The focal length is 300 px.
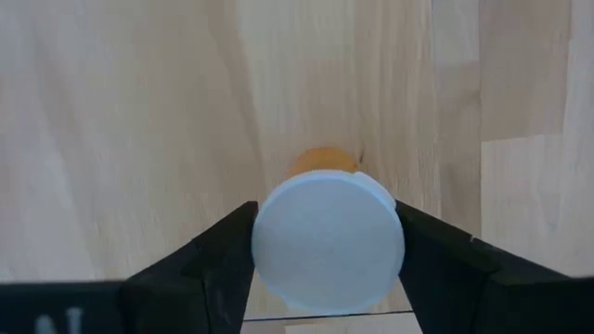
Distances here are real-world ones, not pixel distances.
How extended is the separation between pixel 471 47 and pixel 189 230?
0.631ft

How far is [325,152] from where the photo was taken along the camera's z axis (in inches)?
5.72

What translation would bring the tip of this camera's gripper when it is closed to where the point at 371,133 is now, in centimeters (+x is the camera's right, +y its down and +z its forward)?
(2.6, -3.5, 3.9)

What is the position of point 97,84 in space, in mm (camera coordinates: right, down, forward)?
(-103, -42, 155)

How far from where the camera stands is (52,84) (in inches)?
6.19

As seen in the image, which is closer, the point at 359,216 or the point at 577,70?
the point at 359,216

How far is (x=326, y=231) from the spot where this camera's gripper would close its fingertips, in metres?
0.020

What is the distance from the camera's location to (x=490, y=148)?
0.608 ft

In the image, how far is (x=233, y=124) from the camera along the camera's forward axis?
152mm

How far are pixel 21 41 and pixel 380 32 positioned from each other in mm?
180

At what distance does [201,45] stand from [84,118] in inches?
2.98

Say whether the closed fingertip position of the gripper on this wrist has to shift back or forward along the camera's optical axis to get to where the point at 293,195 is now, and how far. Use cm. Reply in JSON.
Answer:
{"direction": "back", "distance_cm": 2.2}

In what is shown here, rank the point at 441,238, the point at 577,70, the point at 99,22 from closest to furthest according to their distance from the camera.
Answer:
the point at 441,238 → the point at 99,22 → the point at 577,70

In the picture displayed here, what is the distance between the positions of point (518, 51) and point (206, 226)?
0.203m

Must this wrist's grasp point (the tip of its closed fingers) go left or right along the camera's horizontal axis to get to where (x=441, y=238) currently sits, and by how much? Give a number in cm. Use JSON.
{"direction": "right", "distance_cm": 2.6}

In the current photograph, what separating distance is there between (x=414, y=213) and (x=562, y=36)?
16.2 cm

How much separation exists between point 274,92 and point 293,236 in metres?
0.081

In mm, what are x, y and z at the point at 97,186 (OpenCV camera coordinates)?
(-111, 11, 167)

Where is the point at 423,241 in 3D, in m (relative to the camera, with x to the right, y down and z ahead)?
(0.035, 0.021, 0.083)

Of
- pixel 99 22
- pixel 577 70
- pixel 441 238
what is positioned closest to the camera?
pixel 441 238

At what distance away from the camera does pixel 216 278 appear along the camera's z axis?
0.208ft

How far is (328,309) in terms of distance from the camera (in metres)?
0.094

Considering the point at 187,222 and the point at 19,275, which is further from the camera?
the point at 19,275

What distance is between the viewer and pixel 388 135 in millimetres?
147

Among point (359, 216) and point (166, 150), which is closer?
point (359, 216)

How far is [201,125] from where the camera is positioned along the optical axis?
154mm

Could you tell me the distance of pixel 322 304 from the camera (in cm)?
9.4
